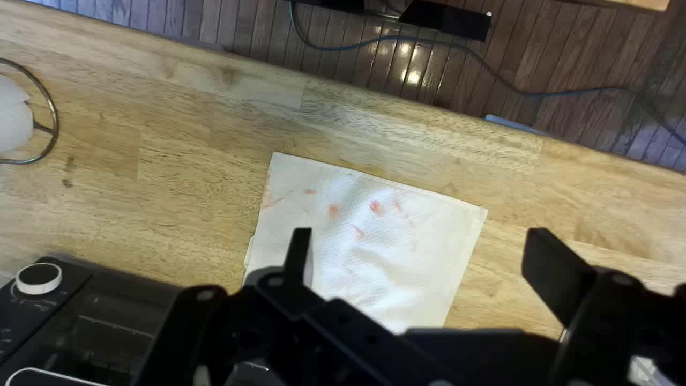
range the flat stained towel sheet at (375,240) to the roll at (14,116): 43.9 cm.
range pixel (9,263) to pixel (112,273): 15.4 cm.
range pixel (34,223) to pixel (488,369): 61.9 cm.
